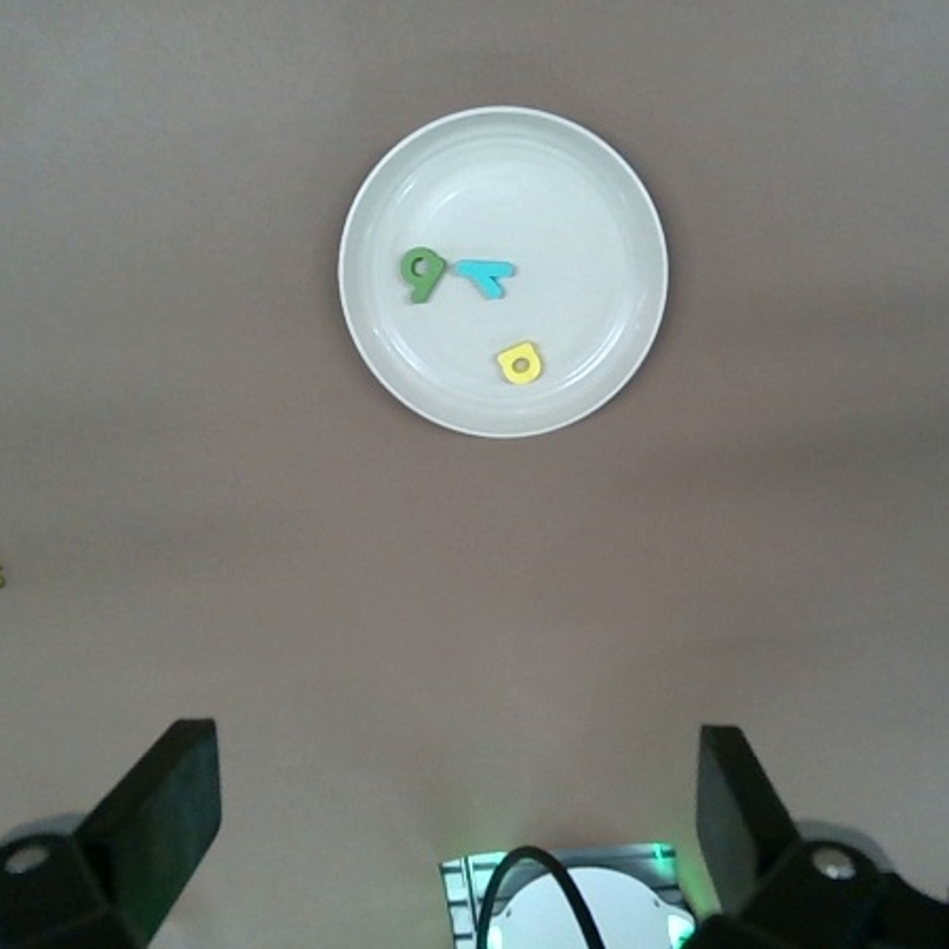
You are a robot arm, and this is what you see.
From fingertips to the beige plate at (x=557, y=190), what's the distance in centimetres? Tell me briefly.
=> 39.3 cm from the fingertips.
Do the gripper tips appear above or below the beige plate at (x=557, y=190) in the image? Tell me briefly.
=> In the image, the gripper tips are below the beige plate at (x=557, y=190).
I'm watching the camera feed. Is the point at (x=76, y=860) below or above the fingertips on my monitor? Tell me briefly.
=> The point at (x=76, y=860) appears below the fingertips in the image.
